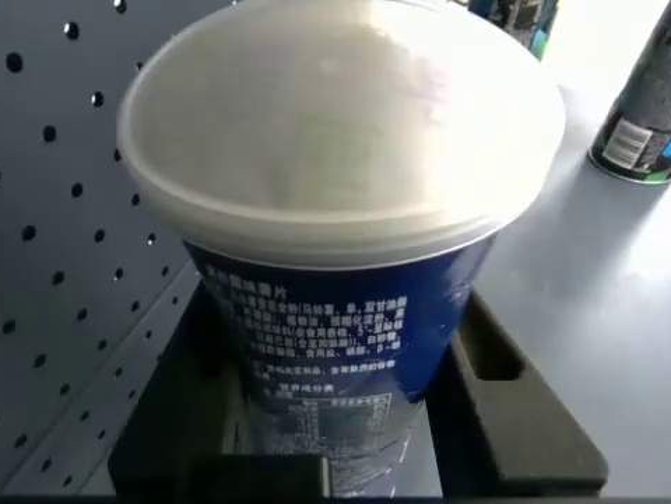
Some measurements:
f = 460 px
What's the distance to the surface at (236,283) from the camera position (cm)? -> 6.2 cm.
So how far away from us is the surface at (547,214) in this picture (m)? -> The camera is 0.362 m from the surface at (547,214).
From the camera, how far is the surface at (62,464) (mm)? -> Roughly 204 mm from the viewpoint.
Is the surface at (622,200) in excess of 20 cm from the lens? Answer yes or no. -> Yes
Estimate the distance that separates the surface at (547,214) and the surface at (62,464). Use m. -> Best guess: 0.355 m.
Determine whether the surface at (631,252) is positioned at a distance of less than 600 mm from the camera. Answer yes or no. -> Yes
